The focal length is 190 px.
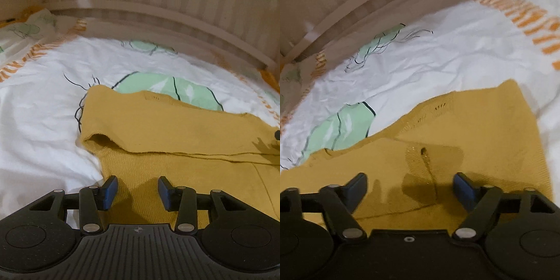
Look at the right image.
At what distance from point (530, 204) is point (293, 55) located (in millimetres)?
1357

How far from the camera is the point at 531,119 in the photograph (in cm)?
13.7

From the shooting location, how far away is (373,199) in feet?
0.559

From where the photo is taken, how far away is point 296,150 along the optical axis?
0.384 metres

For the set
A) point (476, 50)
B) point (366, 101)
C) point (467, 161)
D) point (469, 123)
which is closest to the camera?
point (467, 161)

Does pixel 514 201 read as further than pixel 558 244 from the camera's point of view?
Yes

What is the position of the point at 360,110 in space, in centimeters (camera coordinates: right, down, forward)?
(-9.7, -4.7, 29.9)

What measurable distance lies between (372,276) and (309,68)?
3.497 ft

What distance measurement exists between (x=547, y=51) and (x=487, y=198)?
0.208 m

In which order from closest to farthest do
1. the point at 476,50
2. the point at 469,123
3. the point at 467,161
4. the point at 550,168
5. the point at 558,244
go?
the point at 558,244
the point at 550,168
the point at 467,161
the point at 469,123
the point at 476,50

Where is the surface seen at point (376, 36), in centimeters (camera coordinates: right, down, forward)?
(-16.4, -39.9, 65.4)

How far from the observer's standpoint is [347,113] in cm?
32.4

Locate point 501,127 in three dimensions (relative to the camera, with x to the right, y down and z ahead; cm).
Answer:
(6.8, -0.9, 14.9)

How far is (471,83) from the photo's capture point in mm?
212

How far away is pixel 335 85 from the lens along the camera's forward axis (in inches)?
20.66

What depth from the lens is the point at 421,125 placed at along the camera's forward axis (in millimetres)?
201

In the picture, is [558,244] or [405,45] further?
[405,45]

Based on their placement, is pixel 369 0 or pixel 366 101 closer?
pixel 366 101

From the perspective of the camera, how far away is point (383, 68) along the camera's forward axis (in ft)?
1.276

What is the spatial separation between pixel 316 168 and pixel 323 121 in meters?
0.150

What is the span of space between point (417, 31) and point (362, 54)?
0.795ft

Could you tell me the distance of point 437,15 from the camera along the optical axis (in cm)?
48.1

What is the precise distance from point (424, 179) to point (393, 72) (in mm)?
249
